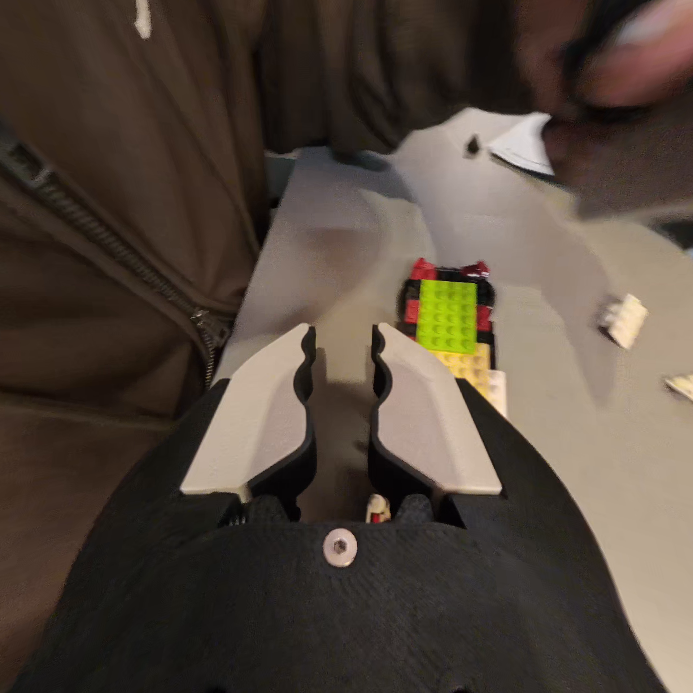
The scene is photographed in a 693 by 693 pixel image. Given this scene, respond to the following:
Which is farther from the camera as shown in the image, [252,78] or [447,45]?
[252,78]

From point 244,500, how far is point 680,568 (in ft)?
0.67

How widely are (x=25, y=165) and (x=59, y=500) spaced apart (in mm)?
133

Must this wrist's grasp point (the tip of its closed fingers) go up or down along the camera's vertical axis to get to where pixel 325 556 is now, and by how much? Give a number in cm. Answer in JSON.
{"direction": "down", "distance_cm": 4.4}

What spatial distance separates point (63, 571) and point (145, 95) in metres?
0.22

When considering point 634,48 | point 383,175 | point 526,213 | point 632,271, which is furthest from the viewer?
point 383,175

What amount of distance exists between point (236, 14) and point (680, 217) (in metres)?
0.33

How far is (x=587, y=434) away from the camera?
6.40 inches

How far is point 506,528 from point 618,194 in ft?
0.27

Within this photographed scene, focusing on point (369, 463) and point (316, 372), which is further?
point (316, 372)

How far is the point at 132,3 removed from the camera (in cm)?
13.2

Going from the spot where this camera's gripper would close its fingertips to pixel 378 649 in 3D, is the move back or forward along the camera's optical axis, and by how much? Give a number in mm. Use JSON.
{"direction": "back", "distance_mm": 105}

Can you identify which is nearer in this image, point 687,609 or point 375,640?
point 375,640

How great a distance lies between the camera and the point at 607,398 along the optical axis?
16.8 centimetres

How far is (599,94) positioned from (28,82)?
18.7 centimetres

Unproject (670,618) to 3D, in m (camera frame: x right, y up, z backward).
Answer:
(0.144, -0.121, -0.129)

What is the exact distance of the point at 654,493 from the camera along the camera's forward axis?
148 mm

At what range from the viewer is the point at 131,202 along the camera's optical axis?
0.14 m

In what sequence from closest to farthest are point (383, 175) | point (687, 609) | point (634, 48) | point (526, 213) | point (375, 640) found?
point (375, 640)
point (634, 48)
point (687, 609)
point (526, 213)
point (383, 175)

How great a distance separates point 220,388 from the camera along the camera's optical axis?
90 mm

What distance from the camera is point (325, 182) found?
269 millimetres

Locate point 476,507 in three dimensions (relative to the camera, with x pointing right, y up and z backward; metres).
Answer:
(0.027, -0.033, -0.059)

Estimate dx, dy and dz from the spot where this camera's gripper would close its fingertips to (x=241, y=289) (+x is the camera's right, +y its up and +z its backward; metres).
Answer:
(-0.082, 0.037, -0.085)

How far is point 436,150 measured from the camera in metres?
0.27

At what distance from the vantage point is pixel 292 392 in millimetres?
88

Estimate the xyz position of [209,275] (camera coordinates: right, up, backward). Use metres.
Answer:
(-0.094, 0.048, -0.199)

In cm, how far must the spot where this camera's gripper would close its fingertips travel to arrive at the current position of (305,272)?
10.5
